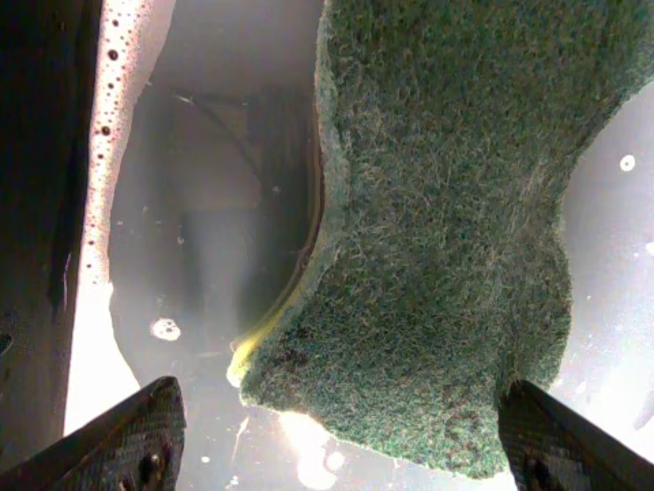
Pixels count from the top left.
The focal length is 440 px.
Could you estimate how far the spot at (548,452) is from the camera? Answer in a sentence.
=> Relative to the camera, the spot at (548,452) sits at a depth of 3.0 inches.
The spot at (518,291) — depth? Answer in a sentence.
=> The spot at (518,291) has a depth from the camera of 3.5 inches.
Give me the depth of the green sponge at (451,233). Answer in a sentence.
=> By my estimate, the green sponge at (451,233) is 3.3 inches from the camera.
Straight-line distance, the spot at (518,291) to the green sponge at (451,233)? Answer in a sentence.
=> From the spot at (518,291) to the green sponge at (451,233) it is 0.8 inches.
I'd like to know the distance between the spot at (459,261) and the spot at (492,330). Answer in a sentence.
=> Measured in 3D, the distance from the spot at (459,261) to the spot at (492,330) is 0.7 inches.
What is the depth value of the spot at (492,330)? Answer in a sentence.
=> The photo places the spot at (492,330) at a depth of 3.5 inches.
